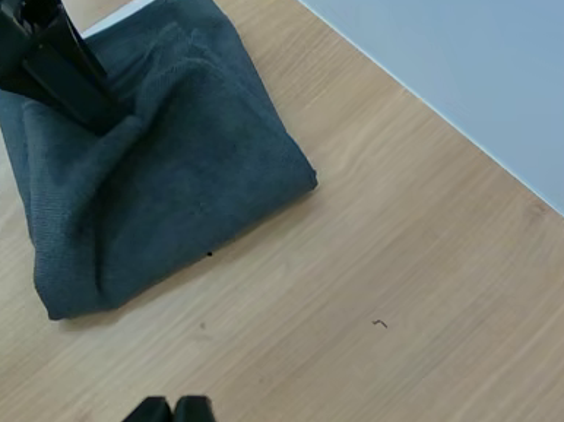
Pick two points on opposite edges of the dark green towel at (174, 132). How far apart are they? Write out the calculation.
Physical size ≈ 18.9 cm
Edge pixels: (25, 209), (263, 88)
Size in the image = √((263 − 25)² + (209 − 88)²) = 267 px
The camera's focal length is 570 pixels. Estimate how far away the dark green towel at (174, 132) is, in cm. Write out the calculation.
Distance = focal length × physical size ÷ size in the image = 570 × 18.9 ÷ 267 = 40.3 cm
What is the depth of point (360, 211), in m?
0.389
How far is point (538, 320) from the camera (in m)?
0.359
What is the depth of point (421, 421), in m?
0.338
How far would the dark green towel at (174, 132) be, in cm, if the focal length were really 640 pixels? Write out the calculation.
Distance = focal length × physical size ÷ size in the image = 640 × 18.9 ÷ 267 = 45.3 cm
